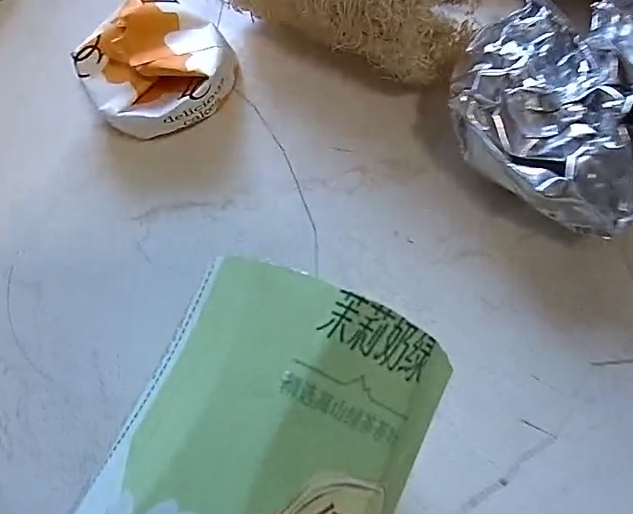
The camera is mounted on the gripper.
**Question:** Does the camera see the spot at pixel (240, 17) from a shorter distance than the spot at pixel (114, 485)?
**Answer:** no

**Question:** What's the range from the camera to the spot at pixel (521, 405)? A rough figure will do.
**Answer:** Looks like 141mm.

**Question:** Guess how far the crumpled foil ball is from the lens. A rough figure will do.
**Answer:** 135mm from the camera.

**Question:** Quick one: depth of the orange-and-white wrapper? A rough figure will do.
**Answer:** Maybe 162mm.

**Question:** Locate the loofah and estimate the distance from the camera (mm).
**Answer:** (351, 1), 149mm

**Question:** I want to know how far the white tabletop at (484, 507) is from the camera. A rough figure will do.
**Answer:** Somewhere near 132mm.

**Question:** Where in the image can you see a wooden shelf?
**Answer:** The camera can't see the wooden shelf from here.

